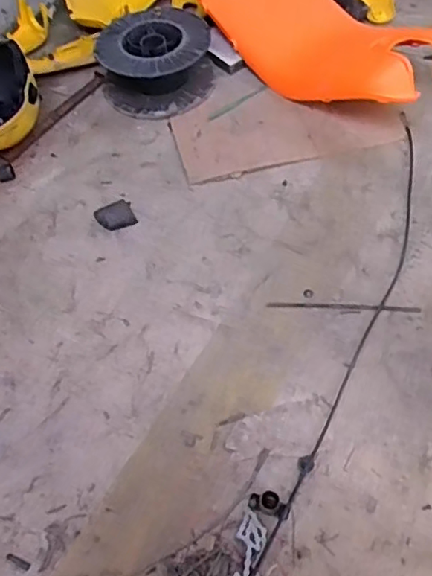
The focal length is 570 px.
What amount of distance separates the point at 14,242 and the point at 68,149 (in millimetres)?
292

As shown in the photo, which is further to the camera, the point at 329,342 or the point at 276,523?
the point at 329,342

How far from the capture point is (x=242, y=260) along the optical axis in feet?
3.71

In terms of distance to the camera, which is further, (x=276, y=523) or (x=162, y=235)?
(x=162, y=235)

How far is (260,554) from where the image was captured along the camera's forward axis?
31.99 inches

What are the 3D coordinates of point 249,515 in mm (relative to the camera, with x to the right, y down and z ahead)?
(50, 340, 842)

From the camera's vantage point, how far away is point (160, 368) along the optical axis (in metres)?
1.00

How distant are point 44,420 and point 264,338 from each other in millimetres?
401

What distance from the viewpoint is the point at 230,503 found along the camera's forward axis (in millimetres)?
862

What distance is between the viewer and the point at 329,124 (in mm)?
1326

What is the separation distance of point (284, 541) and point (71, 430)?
38.3 cm

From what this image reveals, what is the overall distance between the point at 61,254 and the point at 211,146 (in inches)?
16.69

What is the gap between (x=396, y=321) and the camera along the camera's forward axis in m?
1.04

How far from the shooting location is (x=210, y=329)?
104.1 cm

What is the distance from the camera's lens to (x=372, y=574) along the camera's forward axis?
0.80 meters

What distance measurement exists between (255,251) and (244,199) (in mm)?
143

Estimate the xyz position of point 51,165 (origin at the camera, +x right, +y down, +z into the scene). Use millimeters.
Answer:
(-379, -282, 1334)

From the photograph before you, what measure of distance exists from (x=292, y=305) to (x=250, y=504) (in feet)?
1.23

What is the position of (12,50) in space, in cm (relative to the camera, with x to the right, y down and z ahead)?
(-46.9, -54.6, 134.0)

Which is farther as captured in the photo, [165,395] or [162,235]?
[162,235]

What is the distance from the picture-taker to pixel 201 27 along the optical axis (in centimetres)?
140.6

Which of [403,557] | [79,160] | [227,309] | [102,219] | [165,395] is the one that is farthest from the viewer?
[79,160]

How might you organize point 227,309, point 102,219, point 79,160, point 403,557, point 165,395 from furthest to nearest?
point 79,160
point 102,219
point 227,309
point 165,395
point 403,557
